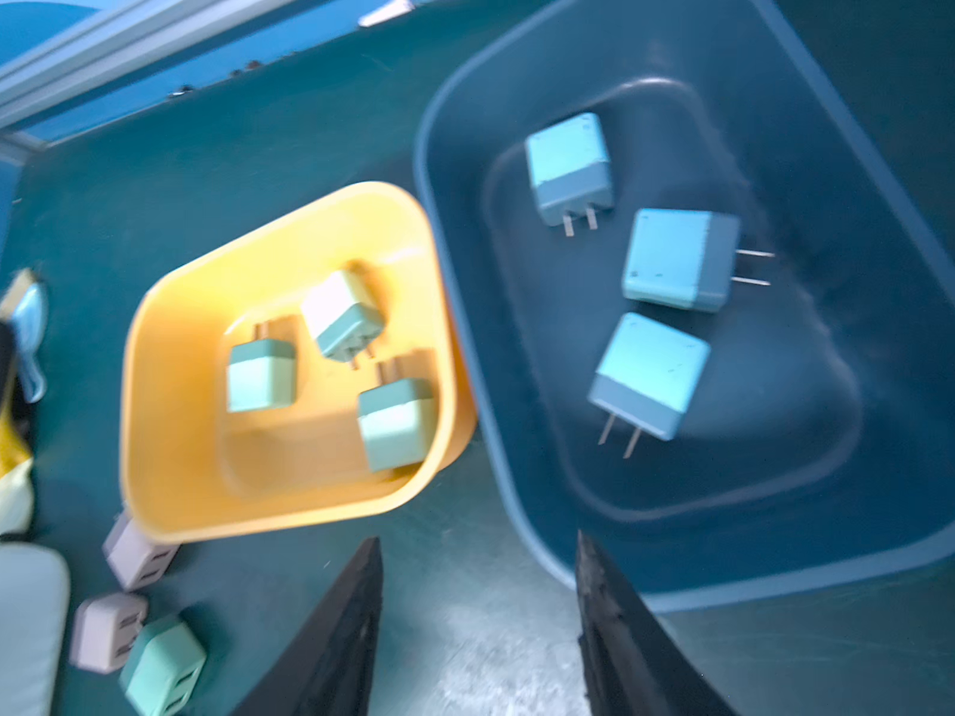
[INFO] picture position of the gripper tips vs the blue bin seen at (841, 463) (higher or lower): lower
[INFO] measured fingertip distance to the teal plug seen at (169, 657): 32.5cm
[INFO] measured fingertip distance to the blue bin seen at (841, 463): 17.6cm
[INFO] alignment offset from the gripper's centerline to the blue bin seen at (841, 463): 15.7cm right and 3.5cm down
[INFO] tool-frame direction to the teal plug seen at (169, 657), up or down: down
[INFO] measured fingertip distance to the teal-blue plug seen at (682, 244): 16.7cm
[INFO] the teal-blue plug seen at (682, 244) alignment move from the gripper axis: 9.6cm right and 4.0cm up
